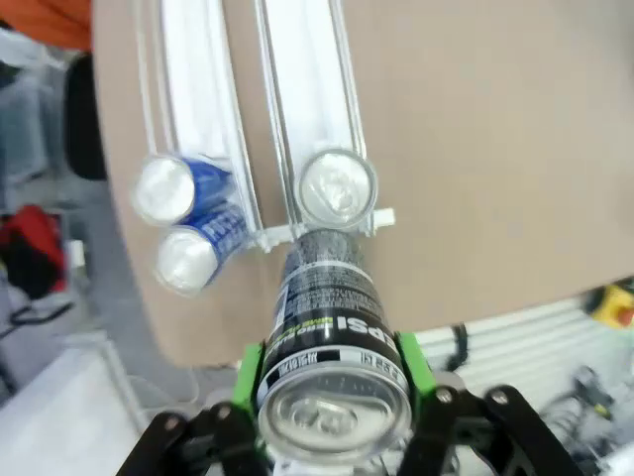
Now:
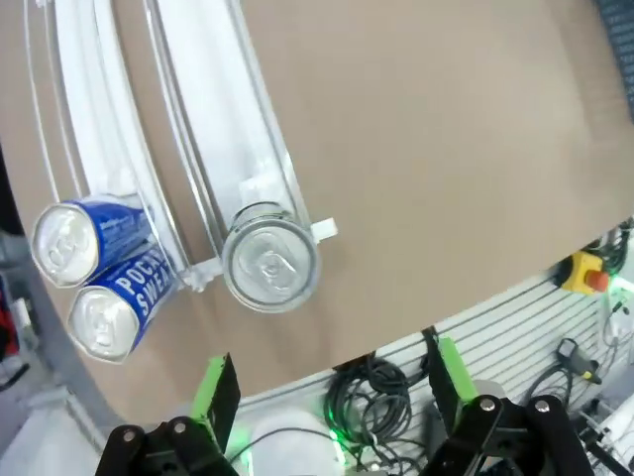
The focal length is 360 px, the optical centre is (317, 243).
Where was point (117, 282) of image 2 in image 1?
[203, 228]
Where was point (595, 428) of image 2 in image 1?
[596, 462]
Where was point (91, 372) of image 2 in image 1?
[148, 309]
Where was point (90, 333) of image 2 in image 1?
[170, 267]
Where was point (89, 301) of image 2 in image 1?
[175, 241]
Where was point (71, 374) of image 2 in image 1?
[113, 320]
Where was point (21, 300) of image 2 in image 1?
[78, 242]
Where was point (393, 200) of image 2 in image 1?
[448, 202]
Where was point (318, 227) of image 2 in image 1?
[378, 215]
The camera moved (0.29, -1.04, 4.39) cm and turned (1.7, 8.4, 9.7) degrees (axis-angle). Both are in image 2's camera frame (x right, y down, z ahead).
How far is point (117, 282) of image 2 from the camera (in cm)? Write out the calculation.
Same point in image 1: (203, 228)
Lens distortion: too large to triangulate
Depth ≈ 20.0 cm
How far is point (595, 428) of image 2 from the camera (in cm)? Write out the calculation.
Same point in image 1: (596, 462)
Lens distortion: too large to triangulate
Depth ≈ 60.0 cm
